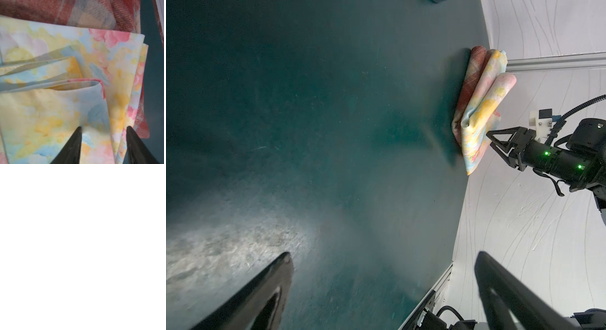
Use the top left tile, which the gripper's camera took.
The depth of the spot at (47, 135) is 10.0 cm.
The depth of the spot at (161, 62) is 13.7 cm.
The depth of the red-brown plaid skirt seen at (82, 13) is 9.5 cm.
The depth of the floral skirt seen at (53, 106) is 9.5 cm.
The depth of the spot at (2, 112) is 10.0 cm.
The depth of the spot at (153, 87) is 14.4 cm.
